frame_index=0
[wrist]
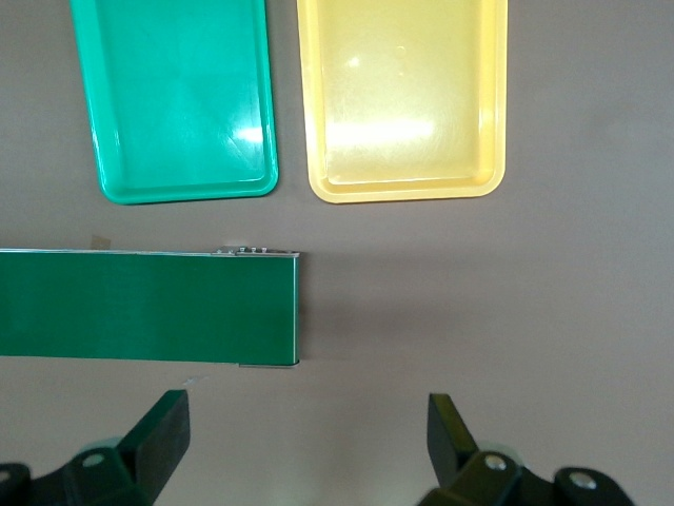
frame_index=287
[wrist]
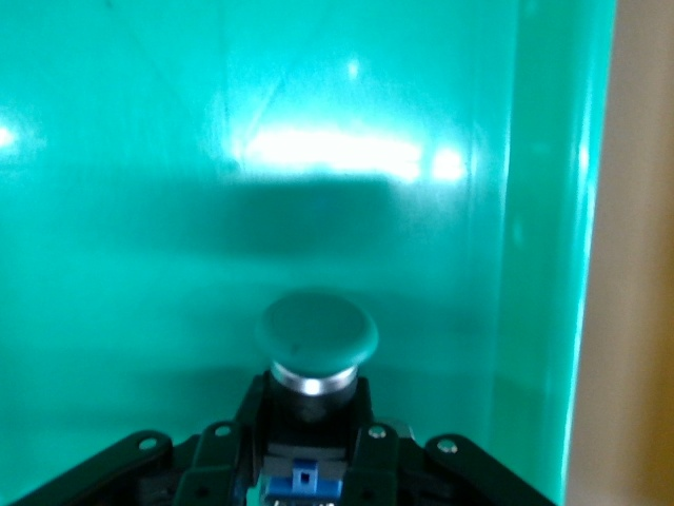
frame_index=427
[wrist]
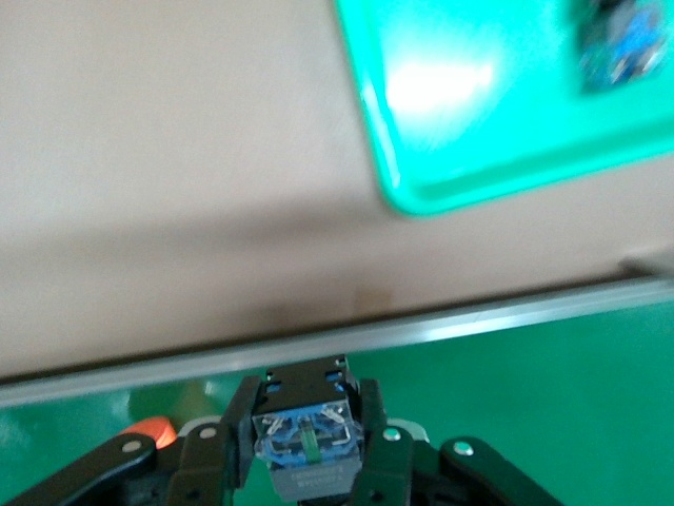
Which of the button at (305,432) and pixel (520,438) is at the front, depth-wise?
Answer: button at (305,432)
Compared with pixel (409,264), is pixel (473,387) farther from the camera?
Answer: no
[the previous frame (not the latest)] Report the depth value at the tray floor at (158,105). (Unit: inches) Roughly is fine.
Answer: 6
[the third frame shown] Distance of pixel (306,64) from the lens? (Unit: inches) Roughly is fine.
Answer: 11
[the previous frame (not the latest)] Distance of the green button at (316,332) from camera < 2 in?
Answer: no
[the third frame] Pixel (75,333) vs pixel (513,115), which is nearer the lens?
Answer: pixel (513,115)
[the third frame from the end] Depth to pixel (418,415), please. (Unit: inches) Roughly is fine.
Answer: 25
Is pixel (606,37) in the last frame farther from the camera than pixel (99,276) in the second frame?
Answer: yes
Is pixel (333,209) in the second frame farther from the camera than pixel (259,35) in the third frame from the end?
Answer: no
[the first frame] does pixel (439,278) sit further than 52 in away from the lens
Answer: no
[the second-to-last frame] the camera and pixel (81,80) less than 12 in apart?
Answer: yes
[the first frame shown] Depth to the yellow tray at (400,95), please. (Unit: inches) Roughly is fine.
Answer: 22
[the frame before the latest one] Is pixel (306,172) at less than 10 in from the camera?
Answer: yes
